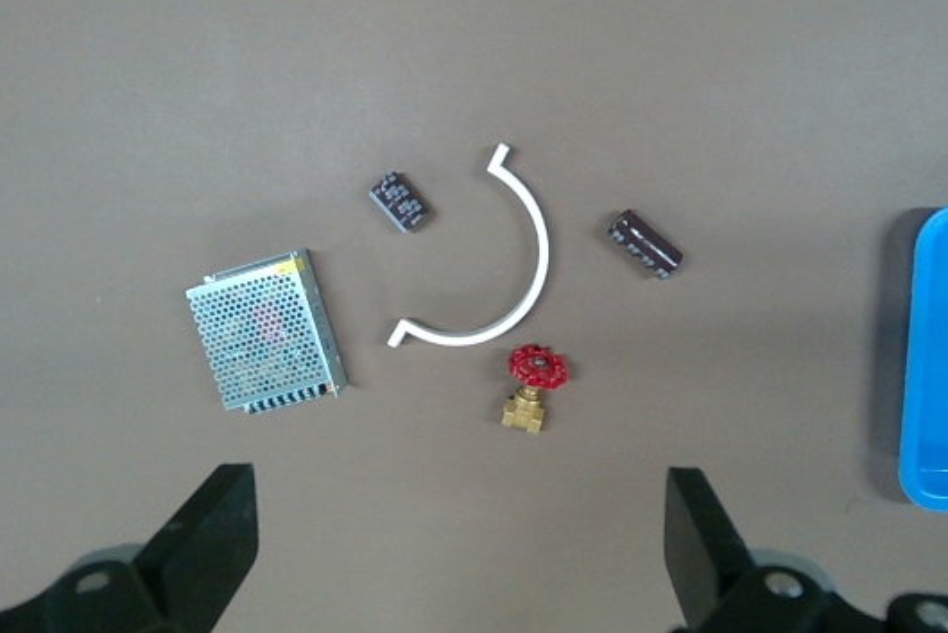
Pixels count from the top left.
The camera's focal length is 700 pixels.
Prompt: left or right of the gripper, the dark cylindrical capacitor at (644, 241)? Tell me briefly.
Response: Confirmed: right.

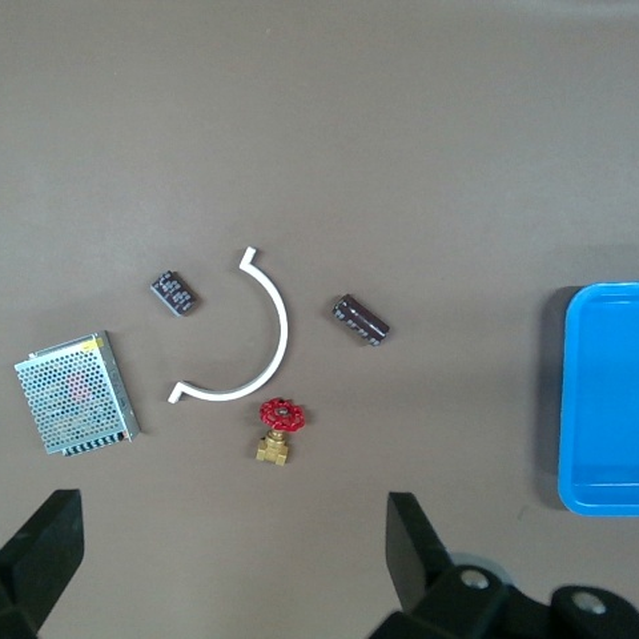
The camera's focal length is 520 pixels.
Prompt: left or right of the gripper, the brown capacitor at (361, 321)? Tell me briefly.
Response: Confirmed: right.

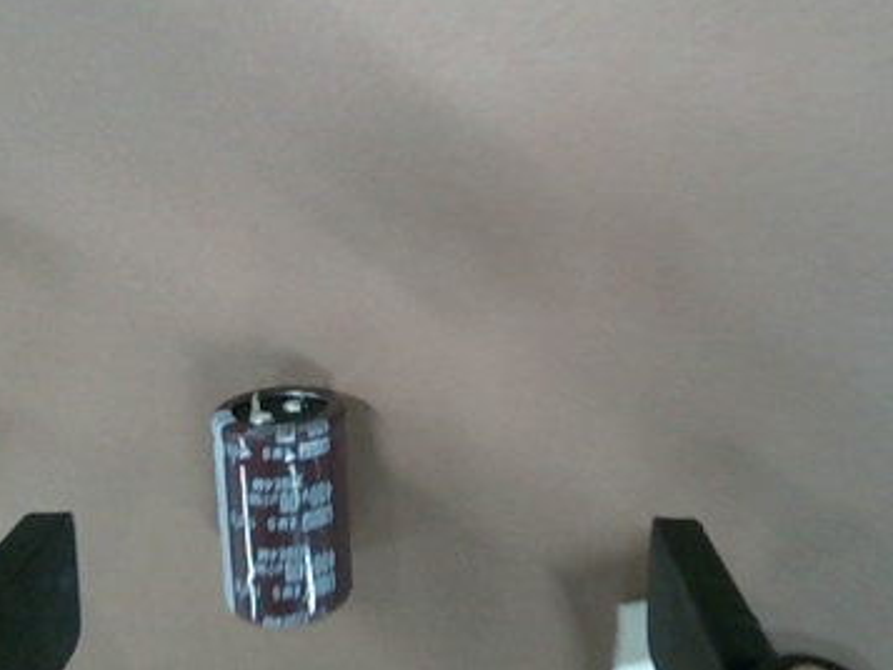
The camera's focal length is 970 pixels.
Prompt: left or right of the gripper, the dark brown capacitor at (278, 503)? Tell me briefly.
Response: Confirmed: left.

